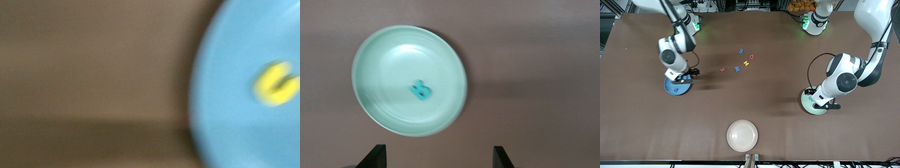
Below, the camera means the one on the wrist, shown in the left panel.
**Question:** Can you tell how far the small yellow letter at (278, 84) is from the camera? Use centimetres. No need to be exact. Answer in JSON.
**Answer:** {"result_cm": 23}

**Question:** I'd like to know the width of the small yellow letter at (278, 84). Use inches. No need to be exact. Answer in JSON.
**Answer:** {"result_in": 1}

